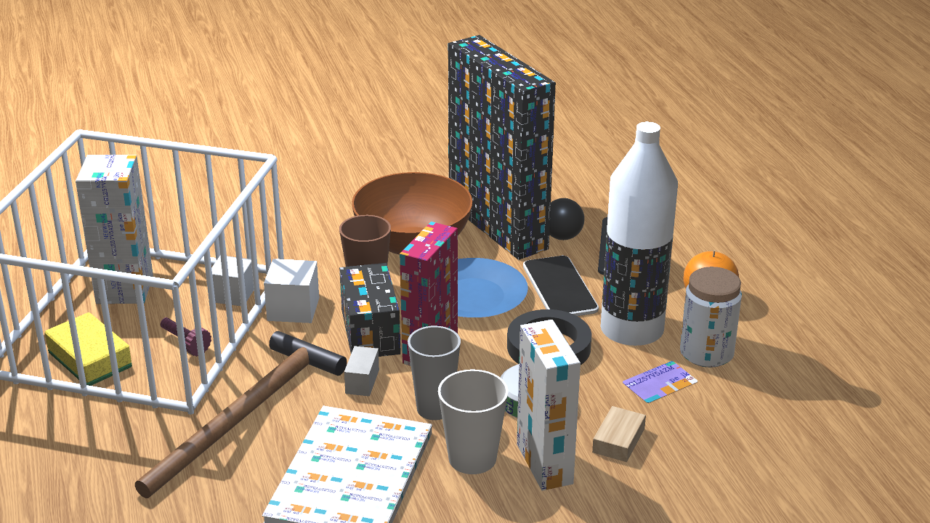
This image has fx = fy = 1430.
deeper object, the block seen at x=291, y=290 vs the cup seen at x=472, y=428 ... block
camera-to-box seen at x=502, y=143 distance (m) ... 2.07
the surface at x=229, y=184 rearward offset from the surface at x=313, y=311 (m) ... 0.32
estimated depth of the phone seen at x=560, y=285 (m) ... 2.06
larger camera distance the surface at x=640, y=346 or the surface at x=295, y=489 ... surface at x=640, y=346
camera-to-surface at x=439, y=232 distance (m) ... 1.86
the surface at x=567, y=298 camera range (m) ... 2.03
